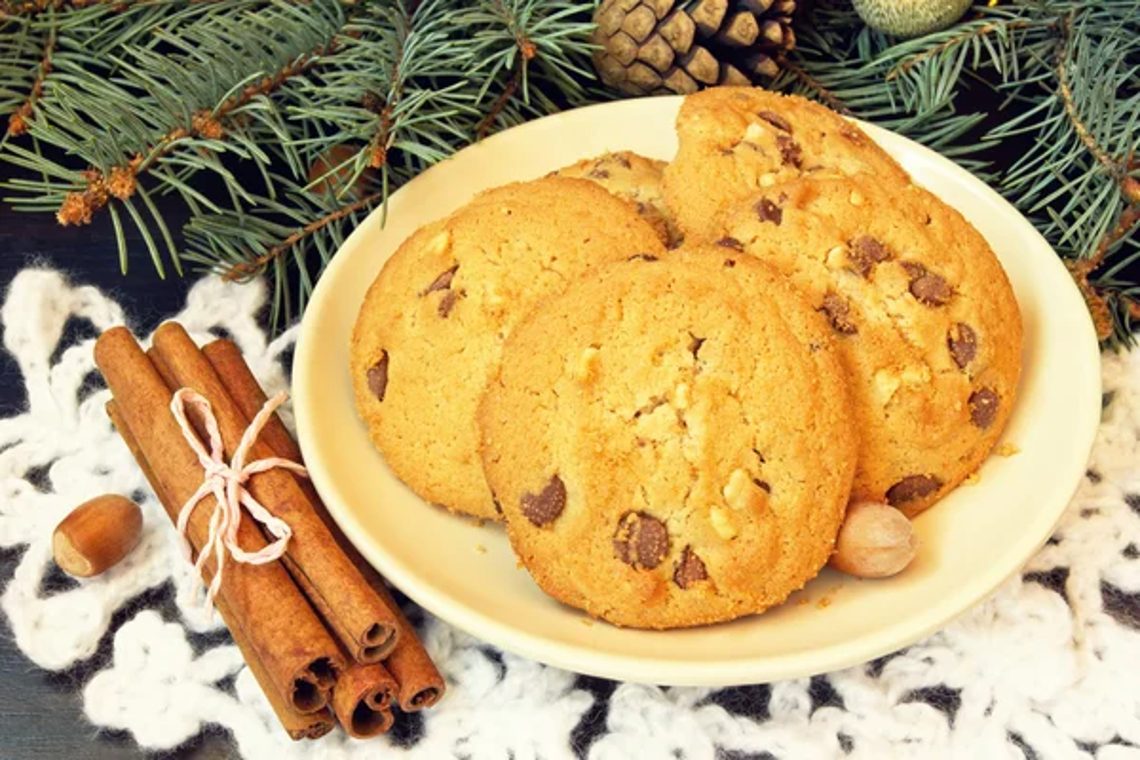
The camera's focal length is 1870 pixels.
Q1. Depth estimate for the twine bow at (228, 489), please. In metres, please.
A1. 0.387

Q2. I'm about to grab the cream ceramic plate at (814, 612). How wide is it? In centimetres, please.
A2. 15.8

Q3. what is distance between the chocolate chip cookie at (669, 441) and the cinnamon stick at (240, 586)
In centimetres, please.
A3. 9.3

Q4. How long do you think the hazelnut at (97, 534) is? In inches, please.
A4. 0.8

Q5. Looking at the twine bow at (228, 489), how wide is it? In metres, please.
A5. 0.025

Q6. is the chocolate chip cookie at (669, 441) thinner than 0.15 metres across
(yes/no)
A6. Yes.

